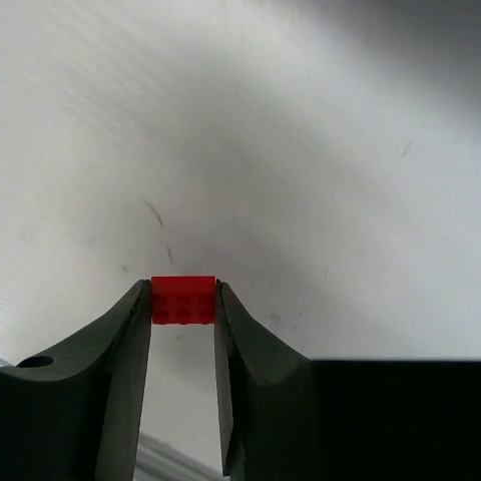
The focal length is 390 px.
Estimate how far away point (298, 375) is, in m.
0.036
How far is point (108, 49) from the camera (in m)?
0.153
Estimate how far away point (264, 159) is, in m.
0.169
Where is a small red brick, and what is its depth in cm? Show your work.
Pixel: (183, 299)
Endpoints: (183, 276), (183, 324)
Size in pixels = 324 − 276 = 48 px
Physical size ≈ 1.8 cm
Depth = focal length × physical size / size in pixels = 390 × 1.8 / 48 = 14.6 cm
